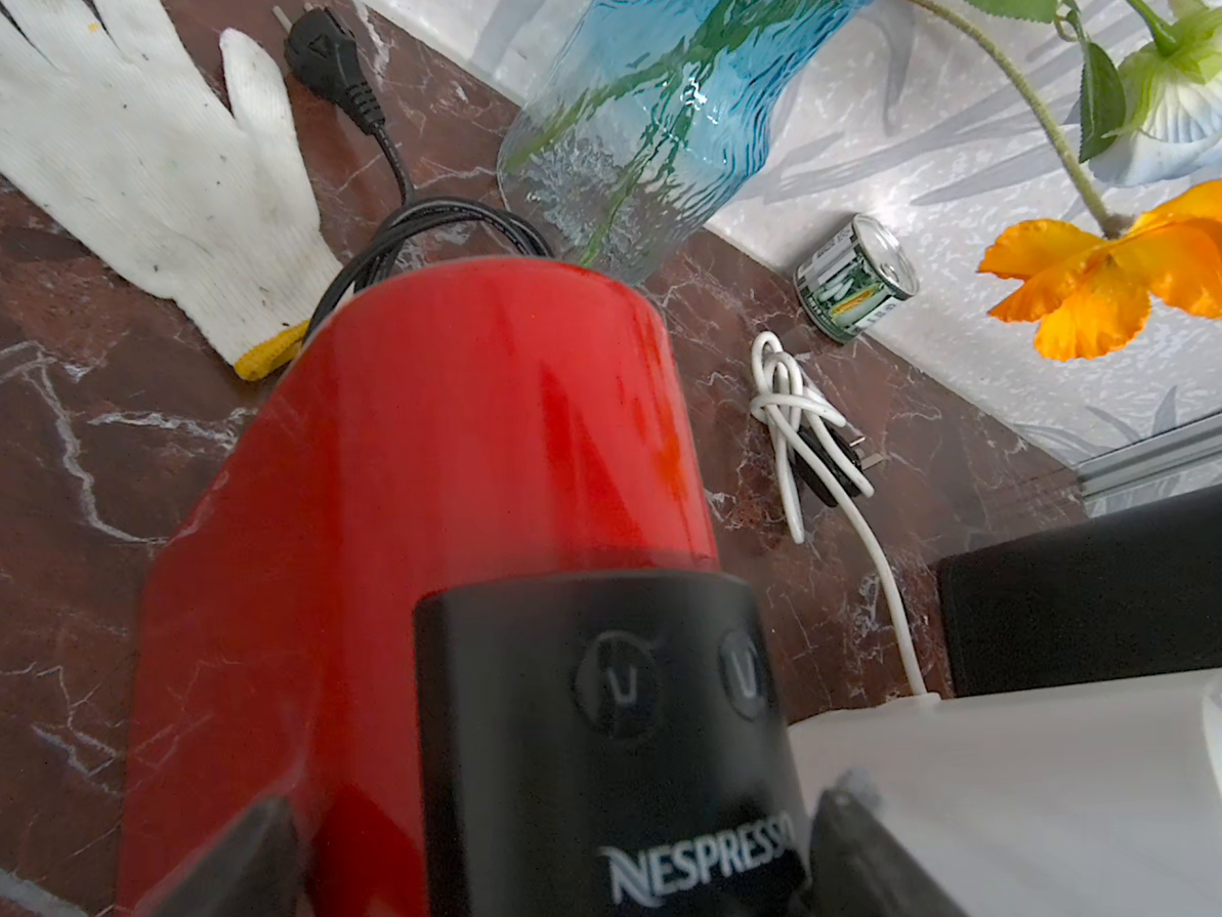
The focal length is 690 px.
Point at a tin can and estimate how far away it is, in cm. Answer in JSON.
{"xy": [854, 279], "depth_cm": 53.7}
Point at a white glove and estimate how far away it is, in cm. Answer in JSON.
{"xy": [171, 180], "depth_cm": 29.6}
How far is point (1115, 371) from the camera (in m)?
0.698
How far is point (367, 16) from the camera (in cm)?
41.5
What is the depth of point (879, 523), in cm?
51.4
